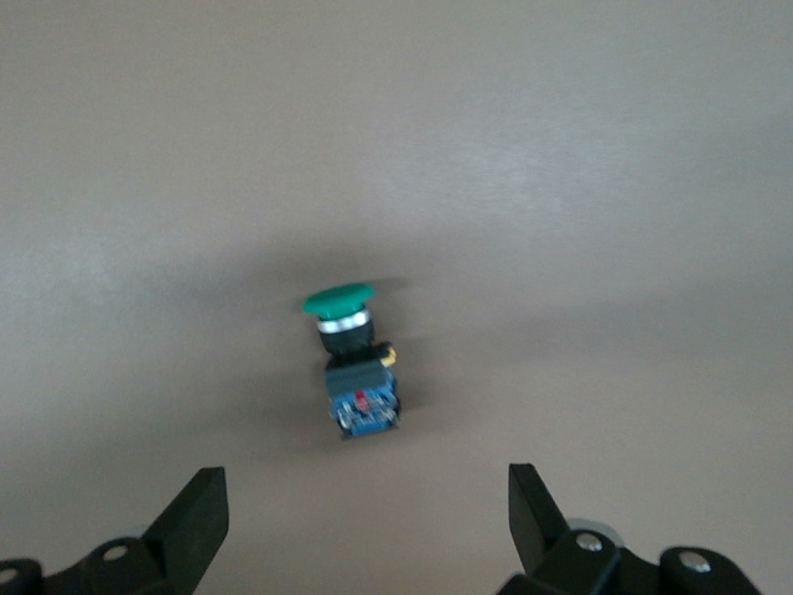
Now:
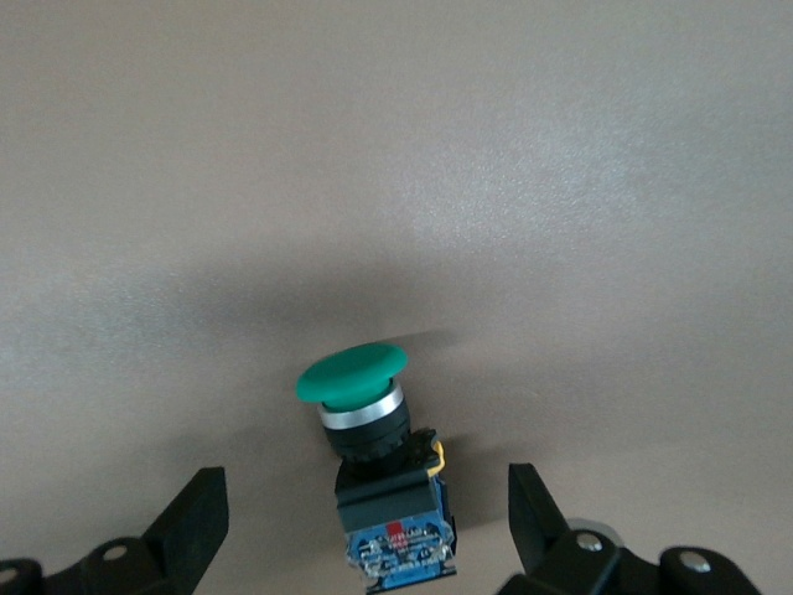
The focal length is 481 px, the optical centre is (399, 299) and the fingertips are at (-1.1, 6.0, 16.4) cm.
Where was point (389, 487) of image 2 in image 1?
[358, 370]
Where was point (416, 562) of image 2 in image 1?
[373, 419]
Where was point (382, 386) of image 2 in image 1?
[357, 306]
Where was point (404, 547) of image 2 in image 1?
[366, 409]
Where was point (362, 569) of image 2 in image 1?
[339, 423]
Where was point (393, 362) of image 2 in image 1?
[364, 293]
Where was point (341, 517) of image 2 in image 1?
[327, 387]
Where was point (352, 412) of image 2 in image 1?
[337, 321]
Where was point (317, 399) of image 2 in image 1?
[316, 312]
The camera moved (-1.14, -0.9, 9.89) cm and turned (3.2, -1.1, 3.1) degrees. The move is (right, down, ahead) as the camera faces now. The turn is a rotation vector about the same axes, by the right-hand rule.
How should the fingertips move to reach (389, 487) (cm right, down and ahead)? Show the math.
In image 1: (358, 370)
Lens distortion: small
Without the rotation = (358, 370) rotated by (-3.2, 1.1, -3.1) degrees = (372, 399)
Parallax in y = 399 − 487 = -88 px
Pixels from centre = 399 − 299 = 100 px
Depth = (focal length × move down − pixels from centre × move ahead) ÷ parallax = (481 × (-0.9) − 100 × 9.89) ÷ (-88) = (-432.9 − 989) ÷ (-88) = -1421.9 ÷ (-88) = 16.2 cm
Right of the camera = (x − centre x) × depth ÷ focal length = (389 − 399) × 16.2 ÷ 481 = -0.3 cm
Down from the camera = (y − centre y) × depth ÷ focal length = (487 − 299) × 16.2 ÷ 481 = 6.3 cm
From the fingertips = (right, down, depth) − fingertips = (-0.3, 6.3, 16.2) − (-1.1, 6.0, 16.4) = (0.8, 0.3, -0.2) cm
Between the fingers? yes
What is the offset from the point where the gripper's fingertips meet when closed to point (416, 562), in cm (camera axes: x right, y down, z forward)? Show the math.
In image 1: (373, 419)
Lens distortion: small
Without the rotation = (373, 419) rotated by (-3.2, 1.1, -3.1) degrees = (389, 449)
Parallax in y = 449 − 562 = -113 px
Pixels from centre = 449 − 299 = 150 px
Depth = (focal length × move down − pixels from centre × move ahead) ÷ parallax = (481 × (-0.9) − 150 × 9.89) ÷ (-113) = (-432.9 − 1483.5) ÷ (-113) = -1916.4 ÷ (-113) = 17.0 cm
Right of the camera = (x − centre x) × depth ÷ focal length = (416 − 399) × 17.0 ÷ 481 = 0.6 cm
Down from the camera = (y − centre y) × depth ÷ focal length = (562 − 299) × 17.0 ÷ 481 = 9.3 cm
From the fingertips = (right, down, depth) − fingertips = (0.6, 9.3, 17.0) − (-1.1, 6.0, 16.4) = (1.7, 3.3, 0.6) cm
Between the fingers? no
